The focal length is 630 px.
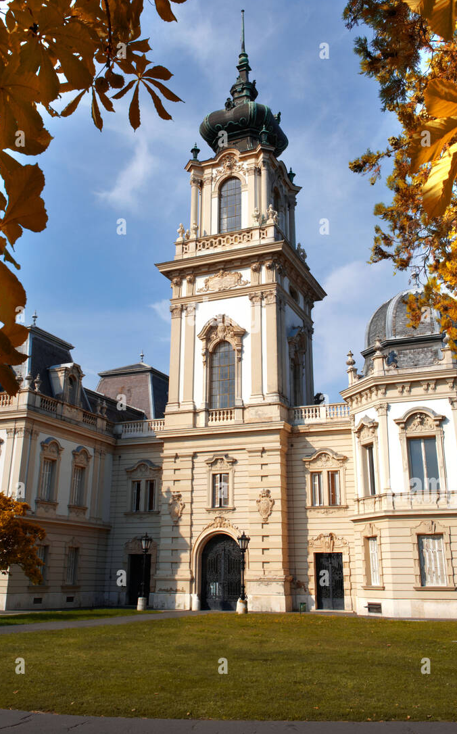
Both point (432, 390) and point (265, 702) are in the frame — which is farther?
point (432, 390)

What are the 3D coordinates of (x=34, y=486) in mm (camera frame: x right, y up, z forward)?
(-8741, -5370, 28427)

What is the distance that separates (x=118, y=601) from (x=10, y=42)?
33.1 metres

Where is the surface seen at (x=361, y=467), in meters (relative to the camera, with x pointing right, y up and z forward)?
(5.61, -4.23, 26.68)

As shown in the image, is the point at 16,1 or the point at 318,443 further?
the point at 318,443

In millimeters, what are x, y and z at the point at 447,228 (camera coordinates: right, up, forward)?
(2968, 1883, 8448)

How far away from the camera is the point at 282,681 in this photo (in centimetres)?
961

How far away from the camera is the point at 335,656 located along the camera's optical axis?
12.7m

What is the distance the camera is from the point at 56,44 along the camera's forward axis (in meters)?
1.89

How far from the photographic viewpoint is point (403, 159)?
8189mm

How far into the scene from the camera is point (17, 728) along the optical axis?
266 inches

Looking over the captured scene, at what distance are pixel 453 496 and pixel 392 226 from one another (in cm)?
1776

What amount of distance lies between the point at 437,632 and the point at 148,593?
17.9m

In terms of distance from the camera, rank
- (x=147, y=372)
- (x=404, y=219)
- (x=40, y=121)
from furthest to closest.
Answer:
(x=147, y=372) → (x=404, y=219) → (x=40, y=121)

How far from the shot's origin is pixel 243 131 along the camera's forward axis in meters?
36.1

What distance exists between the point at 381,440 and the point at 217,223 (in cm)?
1512

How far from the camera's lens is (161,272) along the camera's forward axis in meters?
33.4

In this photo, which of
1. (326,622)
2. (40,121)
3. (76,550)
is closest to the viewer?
(40,121)

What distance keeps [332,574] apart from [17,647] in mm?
16632

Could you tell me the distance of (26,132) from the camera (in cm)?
190

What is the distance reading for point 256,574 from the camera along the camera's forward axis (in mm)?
27205

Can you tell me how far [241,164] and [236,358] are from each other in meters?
11.2

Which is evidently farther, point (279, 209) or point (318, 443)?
point (279, 209)
